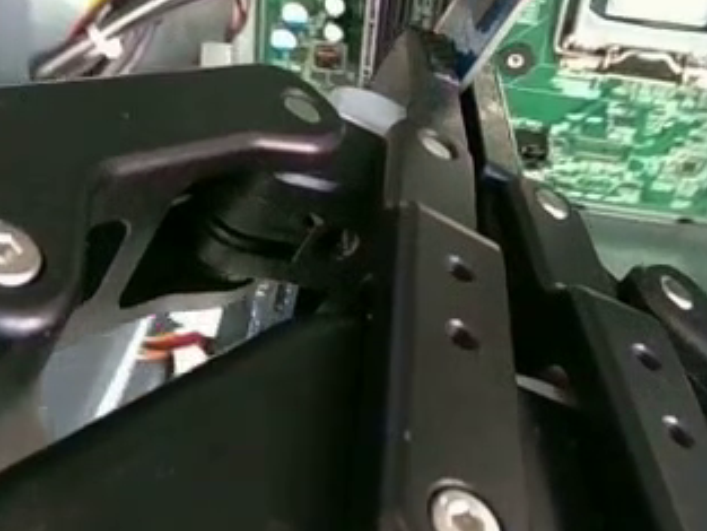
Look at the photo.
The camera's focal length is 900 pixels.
The range from the camera to pixel (513,281) is 11.5 centimetres.
Pixel (486,290) lies at roughly 9.4 centimetres from the camera.
From the look of it, pixel (330,21) is 26.8 centimetres from the camera.
From where the picture was taken, pixel (599,161) is about 29.7 centimetres away.
The camera is separated from pixel (477,240) by 10.2 centimetres.
